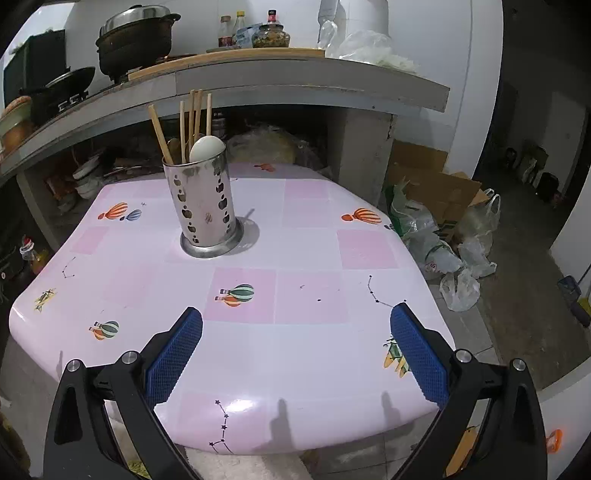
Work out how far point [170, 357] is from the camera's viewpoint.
about 7.3 cm
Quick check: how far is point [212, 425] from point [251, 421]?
about 4.4 cm
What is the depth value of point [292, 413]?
about 19.7 cm
